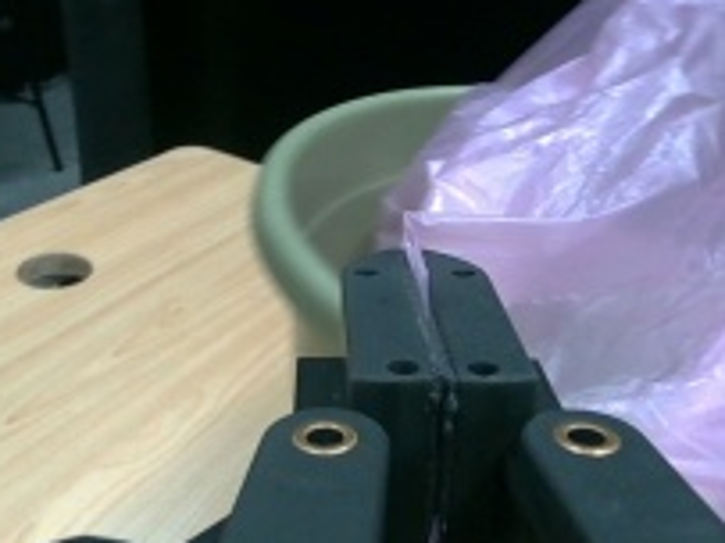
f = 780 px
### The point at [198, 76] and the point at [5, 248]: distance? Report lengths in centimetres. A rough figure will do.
111 cm.

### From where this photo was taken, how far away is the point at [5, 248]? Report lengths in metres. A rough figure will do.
0.54 m.

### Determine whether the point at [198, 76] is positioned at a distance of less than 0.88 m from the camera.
No.

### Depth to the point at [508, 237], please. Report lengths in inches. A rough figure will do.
5 in.

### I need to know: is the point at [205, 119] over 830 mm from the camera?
Yes.

